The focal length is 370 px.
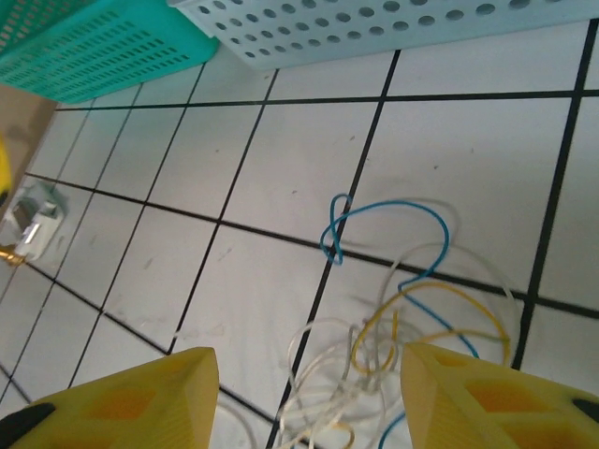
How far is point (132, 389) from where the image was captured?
71 millimetres

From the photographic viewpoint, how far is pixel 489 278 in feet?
0.55

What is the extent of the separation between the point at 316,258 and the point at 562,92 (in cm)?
15.0

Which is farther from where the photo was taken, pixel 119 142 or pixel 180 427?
pixel 119 142

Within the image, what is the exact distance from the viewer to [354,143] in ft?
0.76

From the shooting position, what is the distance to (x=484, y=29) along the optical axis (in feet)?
0.65

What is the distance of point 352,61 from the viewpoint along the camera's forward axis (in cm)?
25.4

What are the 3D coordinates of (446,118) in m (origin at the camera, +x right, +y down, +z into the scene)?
(0.082, -0.061, 0.203)

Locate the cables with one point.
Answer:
[402, 313]

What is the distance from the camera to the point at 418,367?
0.08m

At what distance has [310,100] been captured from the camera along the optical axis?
26.3 centimetres

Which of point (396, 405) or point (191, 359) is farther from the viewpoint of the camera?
point (396, 405)

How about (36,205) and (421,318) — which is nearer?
(421,318)

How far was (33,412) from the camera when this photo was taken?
6.3 centimetres

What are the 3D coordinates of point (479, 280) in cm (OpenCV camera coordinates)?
(8.3, 2.4, 17.0)

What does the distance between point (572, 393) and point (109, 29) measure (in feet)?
1.20

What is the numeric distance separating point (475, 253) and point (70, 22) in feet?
1.05
